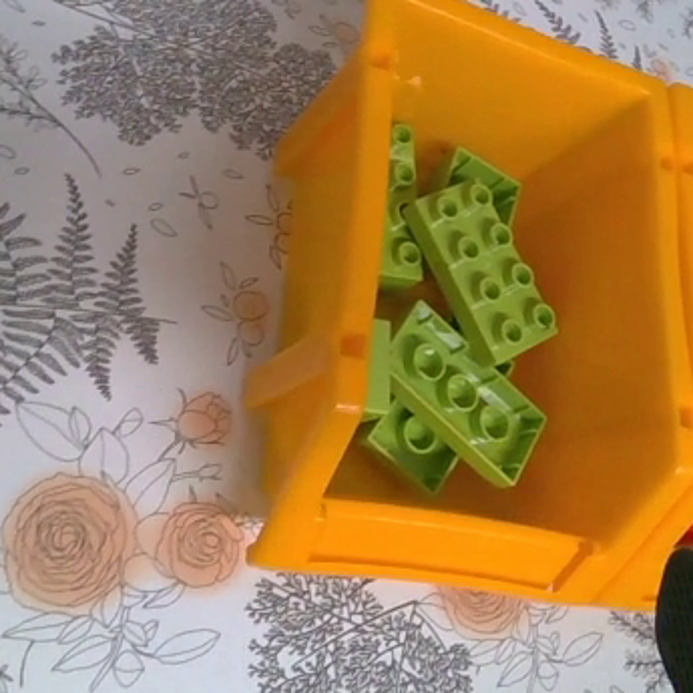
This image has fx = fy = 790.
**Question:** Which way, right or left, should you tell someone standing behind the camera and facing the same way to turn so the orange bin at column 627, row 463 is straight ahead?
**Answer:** right

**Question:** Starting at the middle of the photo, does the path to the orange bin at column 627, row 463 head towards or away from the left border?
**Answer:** away from

